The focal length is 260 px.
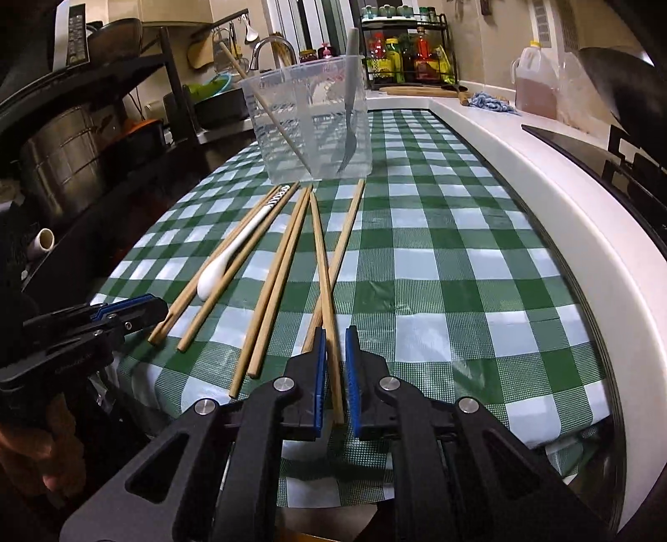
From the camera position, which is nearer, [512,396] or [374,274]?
[512,396]

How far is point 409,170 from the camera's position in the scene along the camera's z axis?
0.975ft

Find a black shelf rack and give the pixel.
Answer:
(104,81)

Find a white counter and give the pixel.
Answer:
(555, 196)

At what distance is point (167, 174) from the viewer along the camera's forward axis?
738mm

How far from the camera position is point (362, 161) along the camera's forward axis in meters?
0.297

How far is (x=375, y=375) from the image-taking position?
0.087 metres

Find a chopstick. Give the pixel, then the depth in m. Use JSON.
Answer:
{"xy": [323, 271], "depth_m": 0.182}

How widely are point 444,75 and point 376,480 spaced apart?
126.9 cm

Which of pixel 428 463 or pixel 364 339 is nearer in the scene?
pixel 428 463

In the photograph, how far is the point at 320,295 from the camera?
16.7cm

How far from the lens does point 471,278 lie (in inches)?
6.21

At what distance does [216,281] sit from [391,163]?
10.47 inches

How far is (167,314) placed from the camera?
0.174 metres

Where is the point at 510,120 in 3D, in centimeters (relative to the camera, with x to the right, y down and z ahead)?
(33.9, -29.2, 33.7)

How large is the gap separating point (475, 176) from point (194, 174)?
969mm

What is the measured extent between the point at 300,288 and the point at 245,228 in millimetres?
102

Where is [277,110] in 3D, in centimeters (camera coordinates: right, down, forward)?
(-6.8, -19.7, 26.1)

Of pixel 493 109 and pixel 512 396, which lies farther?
pixel 493 109

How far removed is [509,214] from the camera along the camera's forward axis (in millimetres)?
203

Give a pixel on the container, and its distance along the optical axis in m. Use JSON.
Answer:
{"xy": [311, 121], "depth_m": 0.268}
